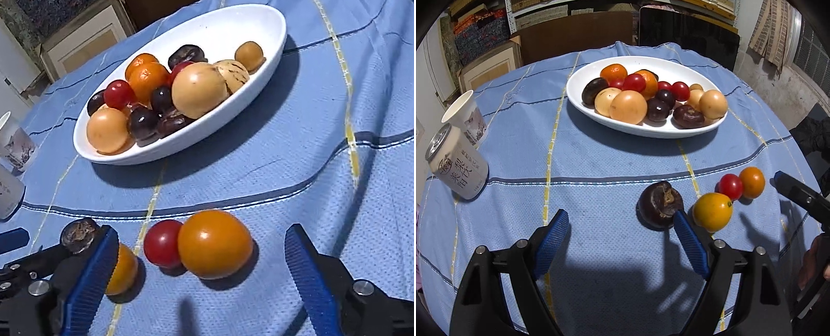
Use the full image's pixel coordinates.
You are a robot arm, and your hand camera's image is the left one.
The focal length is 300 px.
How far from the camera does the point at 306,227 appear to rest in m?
0.147

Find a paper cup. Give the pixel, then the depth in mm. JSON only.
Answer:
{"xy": [9, 139], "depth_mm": 387}

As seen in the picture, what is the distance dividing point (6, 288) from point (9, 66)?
1677 mm

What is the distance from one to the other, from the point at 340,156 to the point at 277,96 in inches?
4.22

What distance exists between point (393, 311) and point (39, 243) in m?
0.310

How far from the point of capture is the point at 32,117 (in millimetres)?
610

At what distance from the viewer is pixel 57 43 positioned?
1.360 metres

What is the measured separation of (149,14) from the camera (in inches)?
48.44

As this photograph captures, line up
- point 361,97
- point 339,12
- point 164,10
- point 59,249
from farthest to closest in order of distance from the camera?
point 164,10, point 339,12, point 59,249, point 361,97

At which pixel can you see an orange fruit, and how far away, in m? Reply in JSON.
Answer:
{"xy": [214, 244], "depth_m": 0.141}

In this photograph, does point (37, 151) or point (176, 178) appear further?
point (37, 151)

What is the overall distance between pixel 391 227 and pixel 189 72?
0.164 m

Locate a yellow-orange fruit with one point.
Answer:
(122, 270)

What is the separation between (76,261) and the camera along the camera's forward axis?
90mm

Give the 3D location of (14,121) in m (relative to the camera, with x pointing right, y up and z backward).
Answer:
(-0.312, 0.072, -0.402)

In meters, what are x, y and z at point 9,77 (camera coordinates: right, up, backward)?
(-1.103, 0.490, -1.312)

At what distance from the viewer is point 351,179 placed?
13.8 centimetres

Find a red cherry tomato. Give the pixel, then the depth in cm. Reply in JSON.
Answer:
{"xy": [163, 242], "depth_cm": 16.7}

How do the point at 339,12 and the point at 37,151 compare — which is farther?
the point at 37,151

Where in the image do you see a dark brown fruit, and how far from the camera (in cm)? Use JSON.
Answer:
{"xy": [78, 234], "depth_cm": 21.2}

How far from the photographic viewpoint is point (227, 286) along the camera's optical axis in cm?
15.5

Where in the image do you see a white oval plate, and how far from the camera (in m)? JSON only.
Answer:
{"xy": [268, 29], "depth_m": 0.278}

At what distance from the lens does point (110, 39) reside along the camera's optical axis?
1291 millimetres
